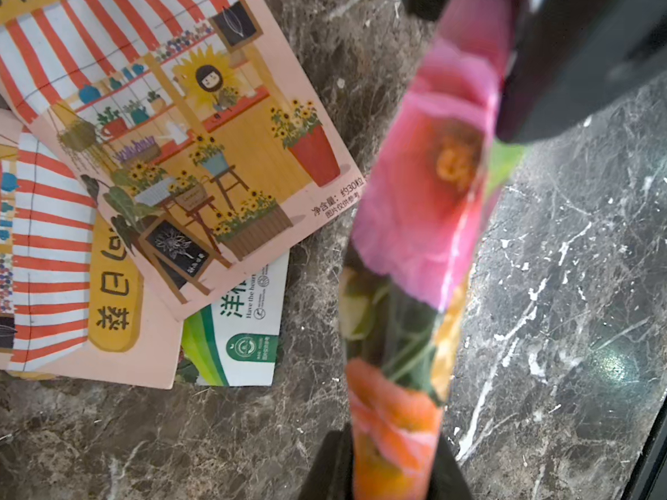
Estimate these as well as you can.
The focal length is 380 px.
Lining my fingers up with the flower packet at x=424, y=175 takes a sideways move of 0.2 inches to the right.
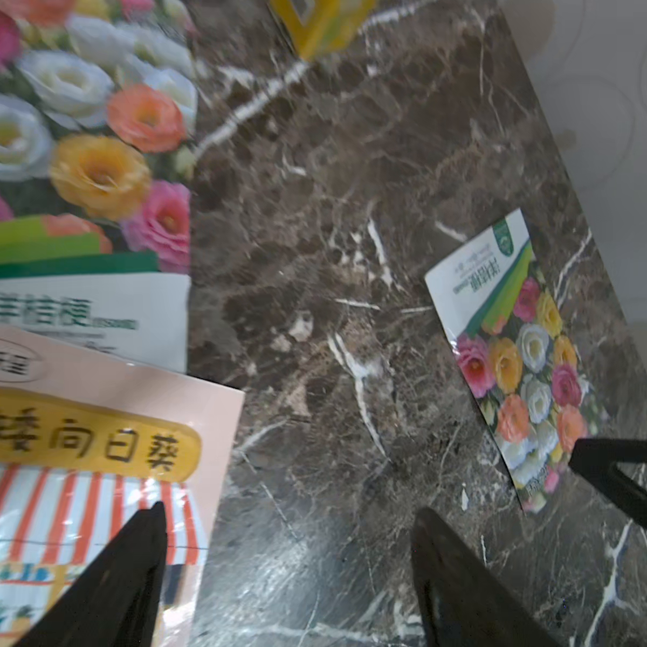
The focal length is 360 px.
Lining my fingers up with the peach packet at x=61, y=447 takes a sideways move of 3.3 inches to the left.
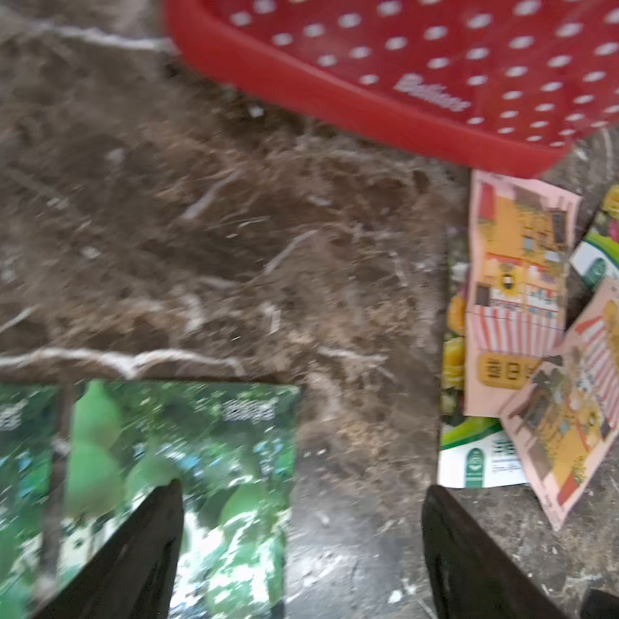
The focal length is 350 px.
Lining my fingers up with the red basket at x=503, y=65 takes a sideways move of 3.8 inches to the right.
